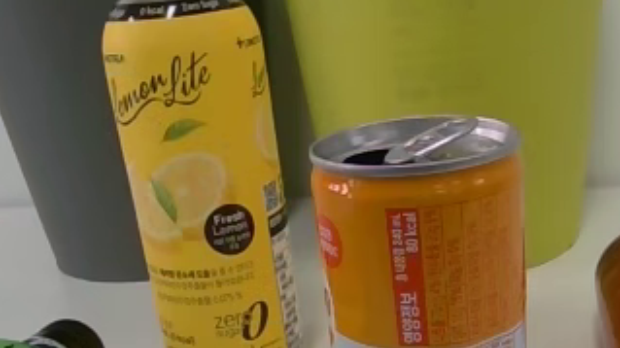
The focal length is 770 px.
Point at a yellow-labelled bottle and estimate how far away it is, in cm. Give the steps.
Position in the image: (189, 84)
Opposite edges: (125, 154), (273, 130)
Apparent span = √((273 - 125)² + (154 - 130)²) = 150 px
Real span ≈ 5.9 cm
Distance from the camera = focal length × real span / apparent span = 770 × 5.9 / 150 = 30.3 cm
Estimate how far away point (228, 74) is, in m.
0.290
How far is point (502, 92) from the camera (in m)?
0.394
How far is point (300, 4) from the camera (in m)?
0.412
